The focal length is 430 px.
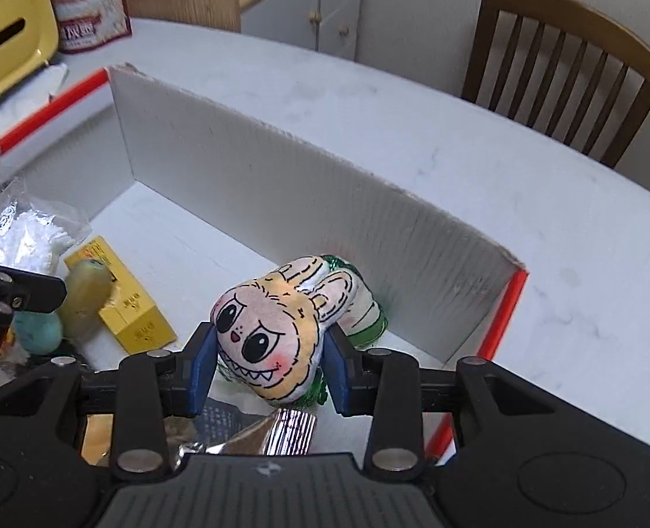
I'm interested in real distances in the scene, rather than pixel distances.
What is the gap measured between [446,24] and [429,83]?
18.2cm

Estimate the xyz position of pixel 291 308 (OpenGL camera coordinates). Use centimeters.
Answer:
(-1.1, -1.4, -13.6)

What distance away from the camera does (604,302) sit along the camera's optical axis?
0.30 m

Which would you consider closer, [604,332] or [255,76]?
[604,332]

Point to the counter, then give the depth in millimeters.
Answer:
(505,167), 374 millimeters

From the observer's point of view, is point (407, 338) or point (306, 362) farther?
point (407, 338)

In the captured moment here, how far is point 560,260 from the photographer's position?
0.32 m

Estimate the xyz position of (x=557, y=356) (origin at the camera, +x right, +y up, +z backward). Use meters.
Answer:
(0.166, -0.067, -0.271)

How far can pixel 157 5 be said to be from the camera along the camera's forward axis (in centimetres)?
48.9

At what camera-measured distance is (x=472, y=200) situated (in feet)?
1.14

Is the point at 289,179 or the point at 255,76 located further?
the point at 255,76

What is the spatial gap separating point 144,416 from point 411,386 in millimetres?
51

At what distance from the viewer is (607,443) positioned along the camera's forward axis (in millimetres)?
58

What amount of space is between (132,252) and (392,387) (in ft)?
0.83

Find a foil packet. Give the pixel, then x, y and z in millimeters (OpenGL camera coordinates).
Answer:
[290, 431], at (-10, -55, -135)

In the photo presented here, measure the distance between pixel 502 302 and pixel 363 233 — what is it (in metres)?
0.08

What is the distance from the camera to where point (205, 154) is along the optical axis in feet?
0.82

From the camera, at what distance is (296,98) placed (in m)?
0.41

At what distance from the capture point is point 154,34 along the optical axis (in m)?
0.47
